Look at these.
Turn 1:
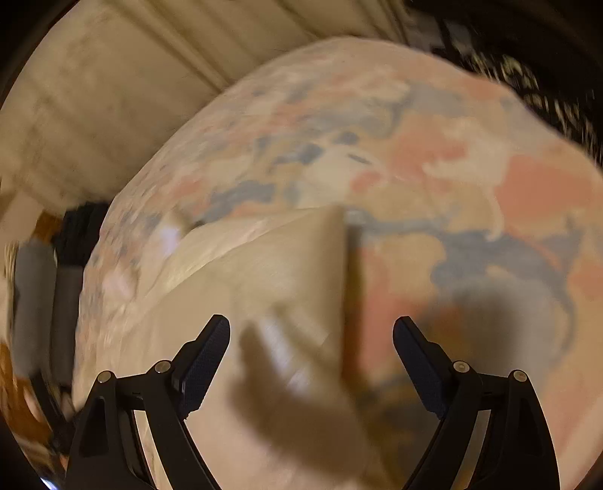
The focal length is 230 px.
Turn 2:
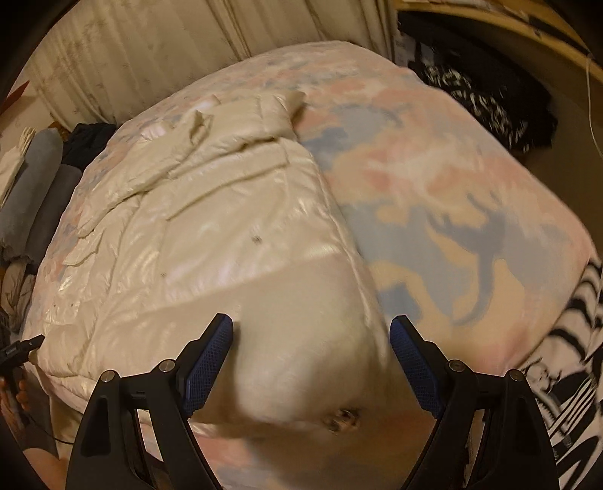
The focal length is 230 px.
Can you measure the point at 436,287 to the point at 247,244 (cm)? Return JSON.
{"result_cm": 20.9}
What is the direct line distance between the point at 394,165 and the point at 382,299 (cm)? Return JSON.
{"result_cm": 22.5}
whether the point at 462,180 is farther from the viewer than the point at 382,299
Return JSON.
{"result": true}
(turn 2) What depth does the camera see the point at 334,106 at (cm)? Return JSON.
{"result_cm": 47.8}
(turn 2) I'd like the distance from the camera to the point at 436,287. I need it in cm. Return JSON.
{"result_cm": 22.3}
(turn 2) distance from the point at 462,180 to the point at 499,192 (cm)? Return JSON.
{"result_cm": 6.7}
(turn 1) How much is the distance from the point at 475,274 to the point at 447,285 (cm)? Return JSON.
{"result_cm": 2.6}
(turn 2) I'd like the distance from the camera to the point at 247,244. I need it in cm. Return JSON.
{"result_cm": 23.6}
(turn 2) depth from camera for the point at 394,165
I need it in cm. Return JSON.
{"result_cm": 33.2}
